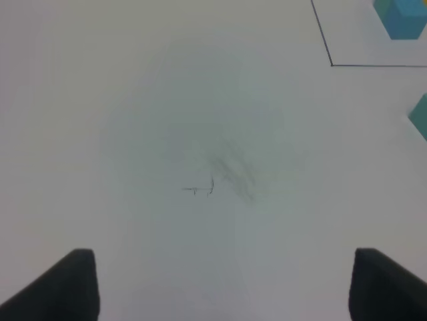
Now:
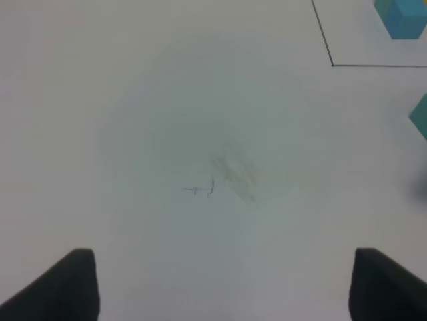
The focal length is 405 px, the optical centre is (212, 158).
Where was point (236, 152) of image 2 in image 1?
[236, 152]
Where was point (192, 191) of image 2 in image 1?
[192, 191]
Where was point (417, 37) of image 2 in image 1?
[417, 37]
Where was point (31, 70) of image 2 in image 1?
[31, 71]
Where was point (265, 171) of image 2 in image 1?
[264, 171]
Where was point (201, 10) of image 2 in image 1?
[200, 11]
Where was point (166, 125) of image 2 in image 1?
[166, 125]
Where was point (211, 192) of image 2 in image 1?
[210, 192]
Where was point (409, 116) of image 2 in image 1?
[409, 116]
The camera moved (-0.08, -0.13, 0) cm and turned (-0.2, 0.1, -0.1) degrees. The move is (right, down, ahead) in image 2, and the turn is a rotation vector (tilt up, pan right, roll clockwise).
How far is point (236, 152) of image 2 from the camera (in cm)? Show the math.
In image 1: (236, 152)
Lens distortion: small
Corrected for the turn = (236, 152) rotated by (0.2, -0.1, 0.1) degrees = (235, 151)
Disparity in x = 235 − 236 = -1 px, too small to triangulate
Depth ≈ 40.0 cm
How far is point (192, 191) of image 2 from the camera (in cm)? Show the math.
In image 1: (192, 191)
Lens distortion: small
Corrected for the turn = (192, 191) rotated by (0.2, -0.1, 0.1) degrees = (191, 190)
Disparity in x = 191 − 192 = -1 px, too small to triangulate
Depth ≈ 37.4 cm
